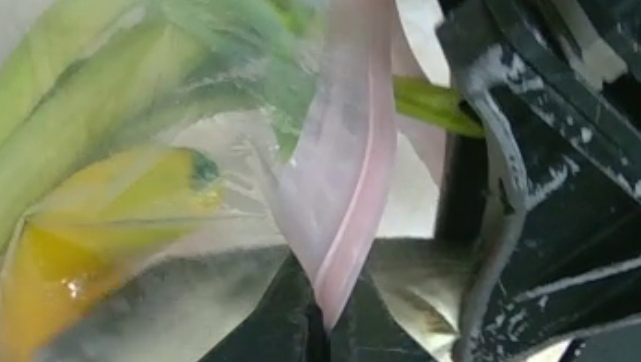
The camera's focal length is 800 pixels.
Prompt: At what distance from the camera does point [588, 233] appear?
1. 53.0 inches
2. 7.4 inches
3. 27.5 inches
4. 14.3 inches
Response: 2

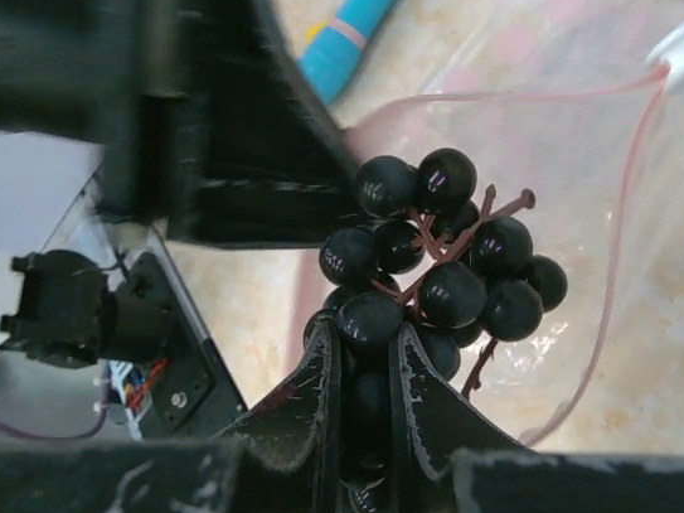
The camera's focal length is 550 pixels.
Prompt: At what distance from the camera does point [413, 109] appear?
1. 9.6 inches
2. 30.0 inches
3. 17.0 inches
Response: 3

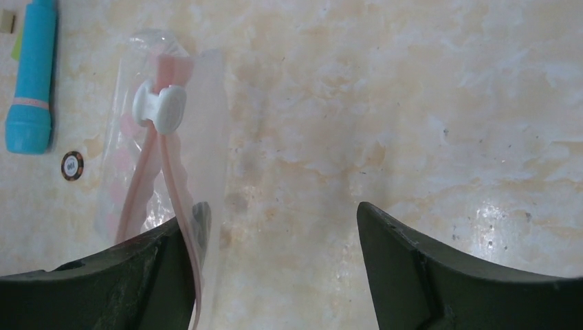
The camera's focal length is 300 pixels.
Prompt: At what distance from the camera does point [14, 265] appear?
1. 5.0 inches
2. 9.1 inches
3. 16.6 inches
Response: 3

